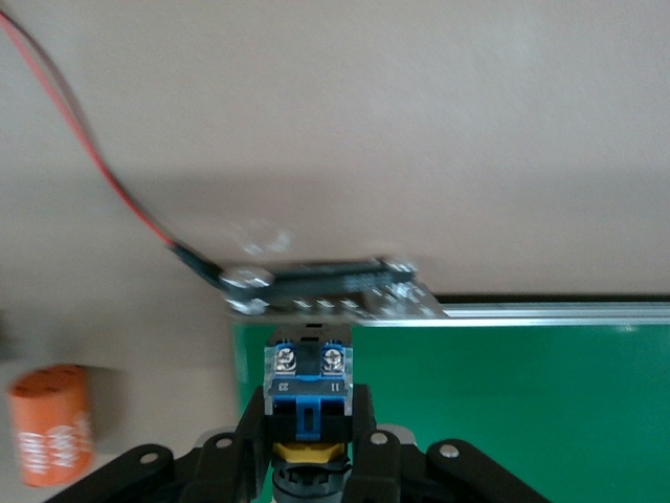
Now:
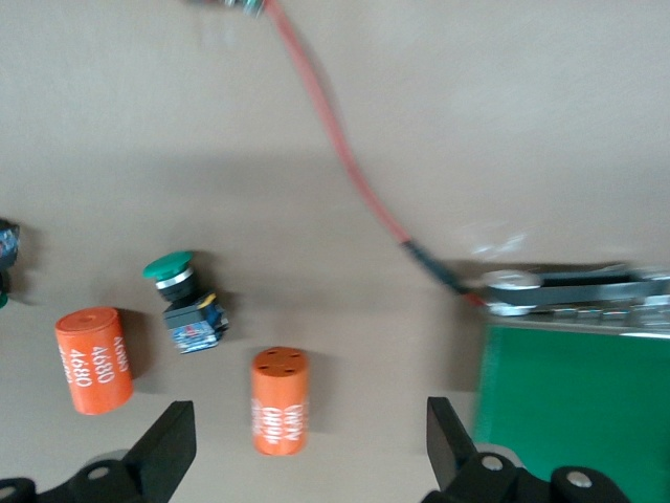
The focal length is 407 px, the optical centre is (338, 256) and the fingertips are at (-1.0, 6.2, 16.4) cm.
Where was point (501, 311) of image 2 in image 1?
[241, 310]
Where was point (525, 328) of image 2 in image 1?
[262, 324]
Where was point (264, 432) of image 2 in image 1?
[25, 461]
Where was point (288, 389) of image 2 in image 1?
[49, 409]
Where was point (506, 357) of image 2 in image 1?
[251, 355]
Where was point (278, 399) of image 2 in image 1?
[38, 422]
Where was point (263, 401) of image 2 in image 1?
[19, 427]
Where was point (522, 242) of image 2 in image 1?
[290, 241]
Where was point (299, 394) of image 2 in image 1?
[66, 413]
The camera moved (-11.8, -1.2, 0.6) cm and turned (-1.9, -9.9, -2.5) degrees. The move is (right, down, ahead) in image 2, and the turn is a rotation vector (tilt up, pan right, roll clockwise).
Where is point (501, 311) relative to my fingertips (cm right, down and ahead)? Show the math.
Same point in image 1: (241, 310)
Lens distortion: small
With the camera's turn undone = (241, 310) rotated by (1.9, 9.9, 2.5) degrees = (311, 292)
Disparity in x = 311 - 501 = -190 px
Pixels from centre = 311 - 338 = -27 px
Depth = (focal length * move right - pixels from centre * move ahead) / disparity = (407 * (-11.8) - (-27) * 0.6) / (-190) = (-4802.6 - (-16.2)) / (-190) = -4786.4 / (-190) = 25.2 cm
Right of the camera = (x - centre x) * depth / focal length = (501 - 338) * 25.2 / 407 = 10.1 cm
Down from the camera = (y - centre y) * depth / focal length = (311 - 256) * 25.2 / 407 = 3.4 cm
Offset = (right, down, depth) - fingertips = (10.1, 3.4, 25.2) - (-1.0, 6.2, 16.4) = (11.1, -2.8, 8.8) cm
Between the fingers? no
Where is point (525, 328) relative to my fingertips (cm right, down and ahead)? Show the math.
Same point in image 1: (262, 324)
Lens distortion: small
With the camera's turn undone = (262, 324) rotated by (1.9, 9.9, 2.5) degrees = (331, 307)
Disparity in x = 331 - 525 = -194 px
Pixels from centre = 331 - 338 = -7 px
Depth = (focal length * move right - pixels from centre * move ahead) / disparity = (407 * (-11.8) - (-7) * 0.6) / (-194) = (-4802.6 - (-4.2)) / (-194) = -4798.4 / (-194) = 24.7 cm
Right of the camera = (x - centre x) * depth / focal length = (525 - 338) * 24.7 / 407 = 11.3 cm
Down from the camera = (y - centre y) * depth / focal length = (328 - 256) * 24.7 / 407 = 4.4 cm
Offset = (right, down, depth) - fingertips = (11.3, 4.4, 24.7) - (-1.0, 6.2, 16.4) = (12.3, -1.8, 8.3) cm
Between the fingers? no
